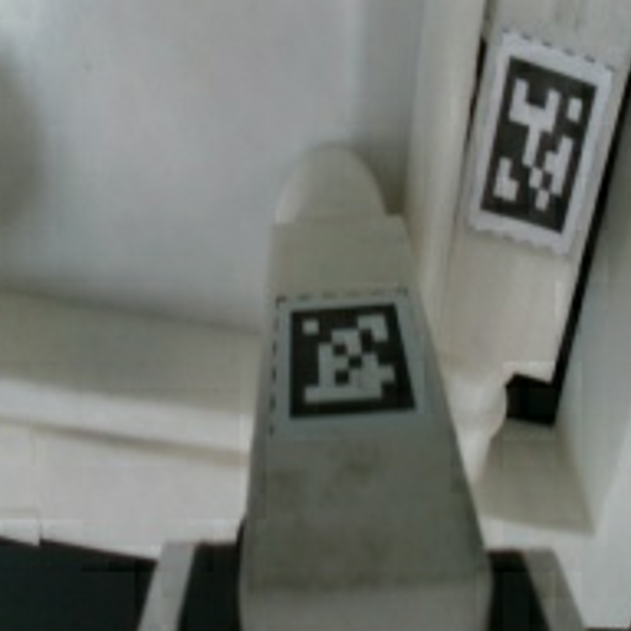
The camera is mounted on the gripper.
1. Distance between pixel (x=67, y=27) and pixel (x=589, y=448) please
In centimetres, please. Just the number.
15.6
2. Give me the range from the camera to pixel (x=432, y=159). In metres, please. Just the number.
0.118
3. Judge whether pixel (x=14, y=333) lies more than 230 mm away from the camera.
No
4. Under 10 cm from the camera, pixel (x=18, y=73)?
No
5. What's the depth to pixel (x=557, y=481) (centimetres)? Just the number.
15.3
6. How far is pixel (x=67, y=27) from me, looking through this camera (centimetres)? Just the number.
13.3
